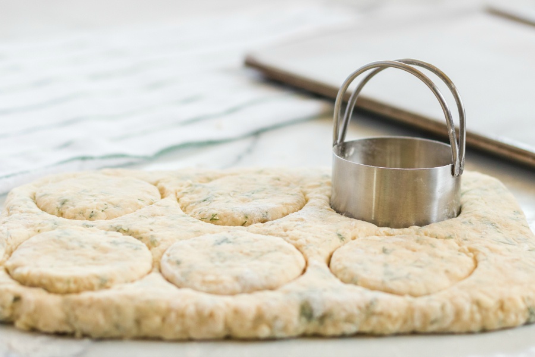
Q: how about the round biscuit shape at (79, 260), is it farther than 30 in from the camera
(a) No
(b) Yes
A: a
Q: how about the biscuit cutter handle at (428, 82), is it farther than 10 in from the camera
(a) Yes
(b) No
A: a
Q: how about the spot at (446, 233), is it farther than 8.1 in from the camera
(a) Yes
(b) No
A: a
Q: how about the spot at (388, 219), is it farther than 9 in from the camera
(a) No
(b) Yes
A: b
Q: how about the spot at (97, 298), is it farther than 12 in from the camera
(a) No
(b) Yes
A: b
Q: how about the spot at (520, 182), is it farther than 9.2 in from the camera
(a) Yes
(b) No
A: a
